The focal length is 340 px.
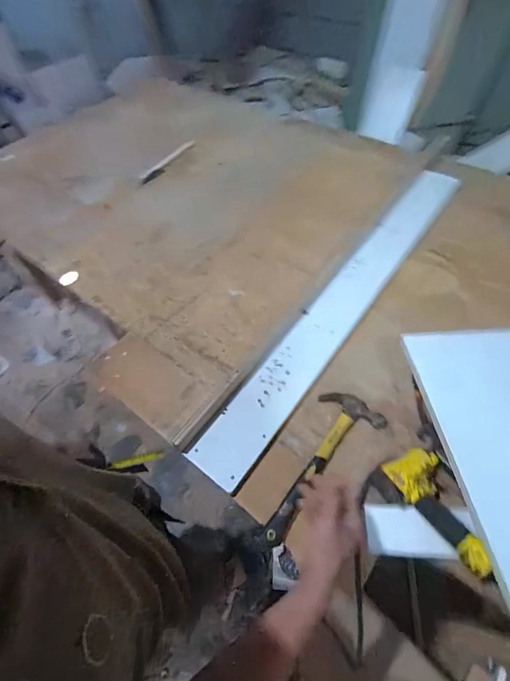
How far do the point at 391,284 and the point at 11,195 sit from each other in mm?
1347

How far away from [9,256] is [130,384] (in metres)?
1.778

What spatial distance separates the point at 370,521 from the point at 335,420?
18.9 cm

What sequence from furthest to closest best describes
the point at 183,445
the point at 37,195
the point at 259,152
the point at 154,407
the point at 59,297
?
the point at 59,297
the point at 259,152
the point at 37,195
the point at 154,407
the point at 183,445

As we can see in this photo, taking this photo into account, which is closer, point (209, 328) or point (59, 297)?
point (209, 328)

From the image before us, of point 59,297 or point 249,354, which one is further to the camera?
point 59,297

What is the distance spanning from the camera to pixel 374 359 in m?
0.768

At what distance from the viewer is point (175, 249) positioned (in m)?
1.089

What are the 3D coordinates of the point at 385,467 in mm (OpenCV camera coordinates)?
(231, 224, 601)

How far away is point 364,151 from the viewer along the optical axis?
131.4 cm

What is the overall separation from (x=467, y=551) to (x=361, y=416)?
26.6 cm

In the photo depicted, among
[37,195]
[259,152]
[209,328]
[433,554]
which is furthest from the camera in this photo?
[259,152]

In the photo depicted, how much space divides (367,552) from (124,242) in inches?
43.43

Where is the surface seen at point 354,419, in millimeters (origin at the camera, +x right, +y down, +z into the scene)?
(205, 163, 699)

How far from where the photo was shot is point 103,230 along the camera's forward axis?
121.0cm

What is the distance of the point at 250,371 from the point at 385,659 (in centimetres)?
64.7

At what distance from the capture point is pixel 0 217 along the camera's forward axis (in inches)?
47.80

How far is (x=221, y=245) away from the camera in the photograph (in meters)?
1.071

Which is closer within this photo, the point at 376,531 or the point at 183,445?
the point at 376,531

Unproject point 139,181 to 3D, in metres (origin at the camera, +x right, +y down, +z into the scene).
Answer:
(-0.445, -0.612, 1.313)

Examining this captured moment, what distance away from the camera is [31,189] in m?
1.256

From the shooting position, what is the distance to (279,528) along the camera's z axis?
1.966ft

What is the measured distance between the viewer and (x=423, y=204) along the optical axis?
1122mm
